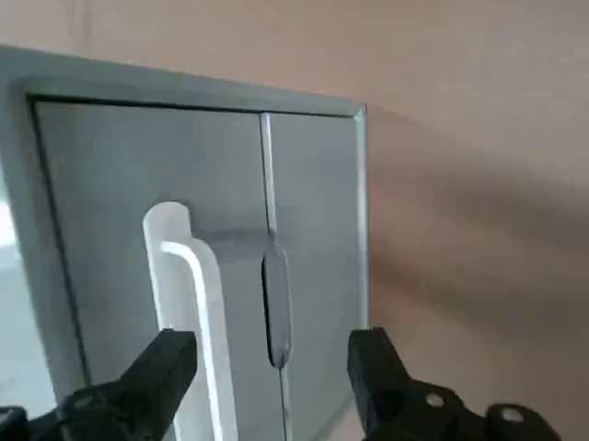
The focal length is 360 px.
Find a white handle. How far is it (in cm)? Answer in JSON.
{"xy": [187, 291], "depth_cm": 21.1}
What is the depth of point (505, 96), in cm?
31.0
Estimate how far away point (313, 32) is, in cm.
40.2
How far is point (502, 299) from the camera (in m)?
0.343
